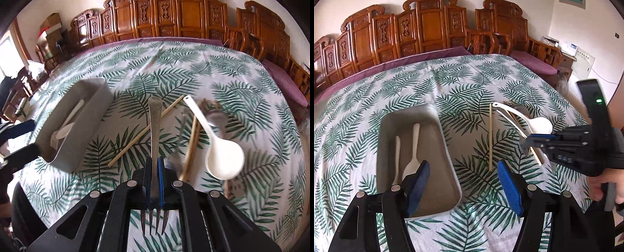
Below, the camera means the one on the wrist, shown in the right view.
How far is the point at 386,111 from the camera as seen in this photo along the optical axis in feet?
1.04

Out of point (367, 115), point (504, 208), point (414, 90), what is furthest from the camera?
point (414, 90)

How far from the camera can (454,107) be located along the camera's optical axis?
342 millimetres

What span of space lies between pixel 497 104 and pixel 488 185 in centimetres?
21.4

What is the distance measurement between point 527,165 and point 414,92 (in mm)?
378

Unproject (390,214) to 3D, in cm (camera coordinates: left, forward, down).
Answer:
(4.3, 4.9, 4.9)

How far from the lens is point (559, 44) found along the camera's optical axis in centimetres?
125.3

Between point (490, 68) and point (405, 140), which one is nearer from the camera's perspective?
point (405, 140)

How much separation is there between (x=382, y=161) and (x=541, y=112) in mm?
428

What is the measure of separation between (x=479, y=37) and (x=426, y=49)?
51.7 centimetres

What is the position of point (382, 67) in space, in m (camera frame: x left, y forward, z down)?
(0.709, 0.824, -0.491)

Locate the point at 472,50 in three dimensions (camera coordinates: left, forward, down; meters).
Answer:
(-0.037, 1.021, -0.679)

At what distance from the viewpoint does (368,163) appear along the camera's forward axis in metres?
0.21

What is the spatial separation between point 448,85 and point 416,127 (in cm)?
20.4

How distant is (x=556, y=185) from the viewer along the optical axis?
8.06 inches

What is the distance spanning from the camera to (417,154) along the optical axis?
23.7 cm

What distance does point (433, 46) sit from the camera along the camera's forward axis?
1044 millimetres

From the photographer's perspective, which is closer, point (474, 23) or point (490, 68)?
point (490, 68)

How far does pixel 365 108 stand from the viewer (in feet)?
1.06

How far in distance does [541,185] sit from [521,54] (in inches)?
52.14

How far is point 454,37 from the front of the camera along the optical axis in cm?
105.5

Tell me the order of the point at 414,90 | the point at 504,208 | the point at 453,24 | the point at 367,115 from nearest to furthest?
1. the point at 504,208
2. the point at 367,115
3. the point at 414,90
4. the point at 453,24
